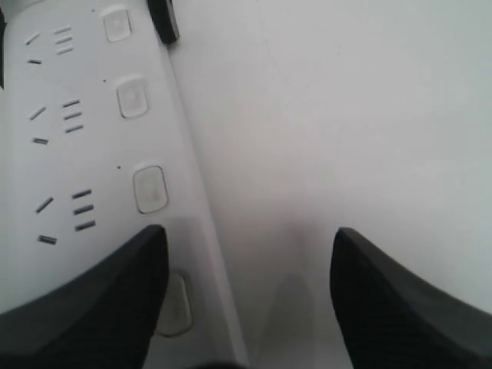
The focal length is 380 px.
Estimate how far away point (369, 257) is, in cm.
9.6
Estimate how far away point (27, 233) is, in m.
0.140
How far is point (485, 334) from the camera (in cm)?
6.1
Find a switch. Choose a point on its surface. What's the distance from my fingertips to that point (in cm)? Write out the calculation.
Where the fingertips would meet: pixel (250, 275), depth ≈ 12.0 cm
Switch: pixel (149, 184), depth ≈ 14.1 cm
Forward = object depth - fingertip depth = 14.1 - 12.0 = 2.1 cm
Right of the fingertips ≈ -3.7 cm
Down from the fingertips ≈ -2.8 cm
Total distance = sqrt(forward^2 + right^2 + down^2) = sqrt(2.1^2 + (-3.7)^2 + (-2.8)^2) = 5.1 cm
